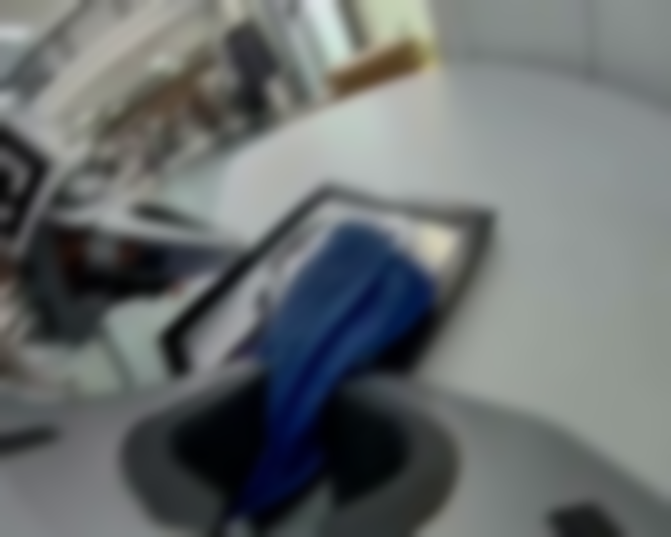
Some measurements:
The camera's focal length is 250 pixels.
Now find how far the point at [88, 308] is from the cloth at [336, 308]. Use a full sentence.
The vector from the cloth at [336, 308] to the point at [88, 308] has a length of 0.168m.

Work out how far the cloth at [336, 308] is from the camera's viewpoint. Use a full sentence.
The camera sees the cloth at [336, 308] at a depth of 0.100m.

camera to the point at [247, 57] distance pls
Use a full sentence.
The distance from the camera to the point at [247, 57] is 2.000m.

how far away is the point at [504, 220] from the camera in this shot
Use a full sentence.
Looking through the camera, the point at [504, 220] is about 0.156m away.

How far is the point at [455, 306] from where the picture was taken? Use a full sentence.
The distance between the lens and the point at [455, 306] is 0.129m.

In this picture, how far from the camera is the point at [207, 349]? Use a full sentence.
The estimated depth of the point at [207, 349] from the camera is 0.155m.

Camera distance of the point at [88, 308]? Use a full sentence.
Along the camera's viewing axis, the point at [88, 308] is 0.122m out.

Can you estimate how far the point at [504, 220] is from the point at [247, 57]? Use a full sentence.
The real-world distance between the point at [247, 57] and the point at [504, 220] is approximately 3.062m.

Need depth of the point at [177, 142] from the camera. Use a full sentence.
The distance between the lens and the point at [177, 142] is 3.714m.

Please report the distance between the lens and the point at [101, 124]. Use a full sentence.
From where the picture was taken, the point at [101, 124] is about 3.089m away.

